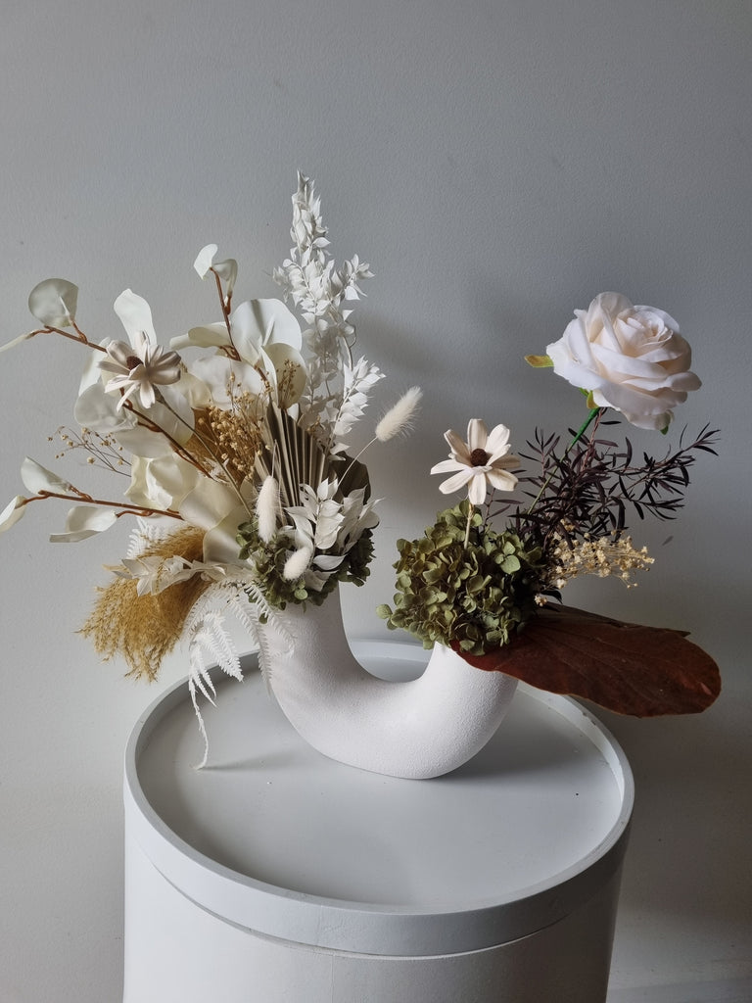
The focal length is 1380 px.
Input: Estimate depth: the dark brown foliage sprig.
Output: 41.5 in.
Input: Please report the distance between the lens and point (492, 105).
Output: 45.7 in.
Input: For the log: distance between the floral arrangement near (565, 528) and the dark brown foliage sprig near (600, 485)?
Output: 1.7 in.
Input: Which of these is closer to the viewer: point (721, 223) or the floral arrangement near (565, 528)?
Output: The floral arrangement near (565, 528).
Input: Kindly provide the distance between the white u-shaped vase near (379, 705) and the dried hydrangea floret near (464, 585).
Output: 5.7 in.
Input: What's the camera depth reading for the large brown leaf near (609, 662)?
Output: 41.3 in.
